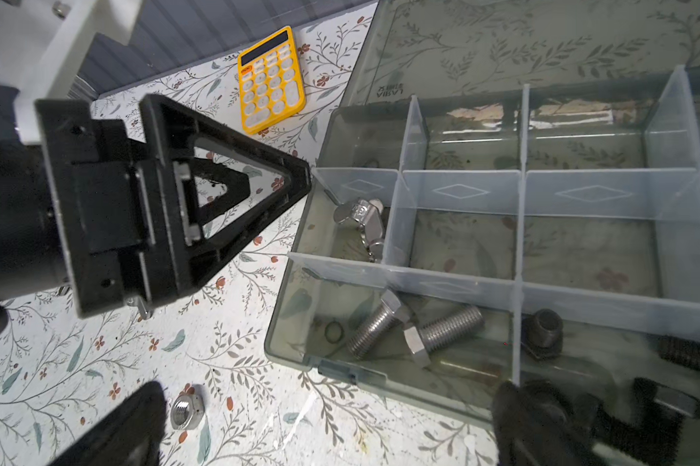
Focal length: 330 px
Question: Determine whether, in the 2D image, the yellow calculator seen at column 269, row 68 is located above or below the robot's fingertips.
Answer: above

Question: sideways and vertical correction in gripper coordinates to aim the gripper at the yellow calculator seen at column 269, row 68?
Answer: left: 0.071 m and up: 0.052 m

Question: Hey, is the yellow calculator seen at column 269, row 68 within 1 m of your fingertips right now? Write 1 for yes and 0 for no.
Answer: 1

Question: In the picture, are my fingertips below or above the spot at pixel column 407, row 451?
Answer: above

